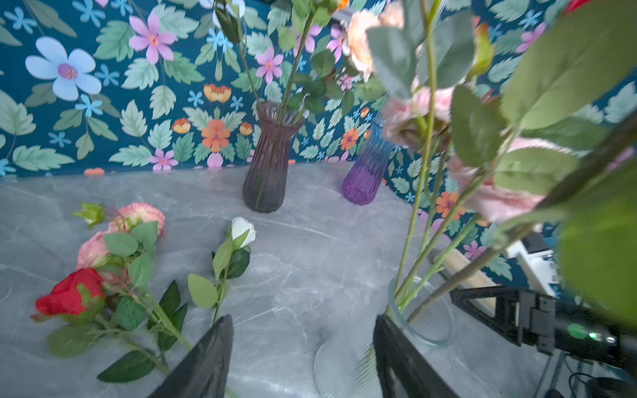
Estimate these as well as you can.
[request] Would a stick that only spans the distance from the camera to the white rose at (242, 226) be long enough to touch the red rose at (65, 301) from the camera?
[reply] yes
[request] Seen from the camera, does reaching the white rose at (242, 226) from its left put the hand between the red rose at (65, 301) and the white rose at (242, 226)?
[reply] yes
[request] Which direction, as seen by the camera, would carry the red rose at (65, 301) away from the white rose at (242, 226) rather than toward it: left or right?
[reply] left
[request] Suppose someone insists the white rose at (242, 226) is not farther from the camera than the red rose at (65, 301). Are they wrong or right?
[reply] wrong
